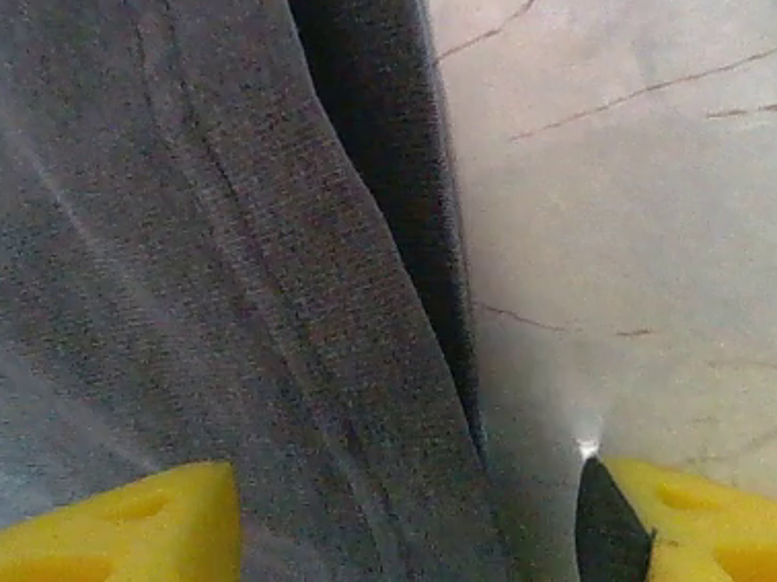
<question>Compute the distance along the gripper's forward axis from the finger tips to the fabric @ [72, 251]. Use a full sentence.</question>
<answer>Moving straight along its axis, the tool tip reaches the level of the fabric @ [72, 251] after 0.03 meters.</answer>
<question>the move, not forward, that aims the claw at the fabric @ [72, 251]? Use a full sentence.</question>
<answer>In the plane normal to the approach direction, the tool must move to align with the fabric @ [72, 251] by 0.05 meters left and 0.01 meters up.</answer>
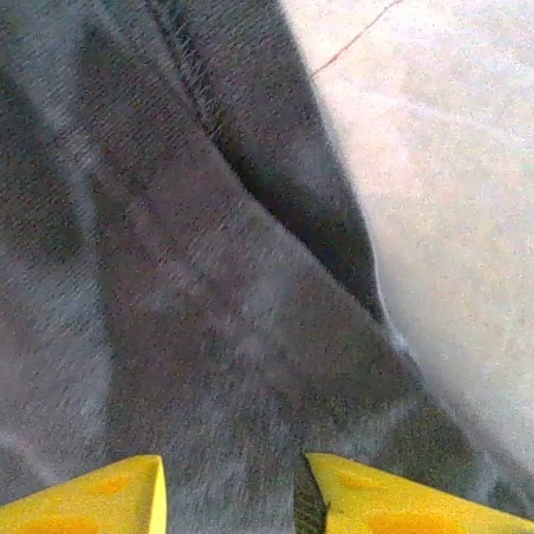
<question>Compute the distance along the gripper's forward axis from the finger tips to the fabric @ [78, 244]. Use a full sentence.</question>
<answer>Moving straight along its axis, the tool tip reaches the level of the fabric @ [78, 244] after 0.05 meters.</answer>
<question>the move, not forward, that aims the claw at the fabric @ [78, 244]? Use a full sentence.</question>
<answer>In the plane normal to the approach direction, the tool must move to align with the fabric @ [78, 244] by 0.03 meters left and 0.02 meters up.</answer>
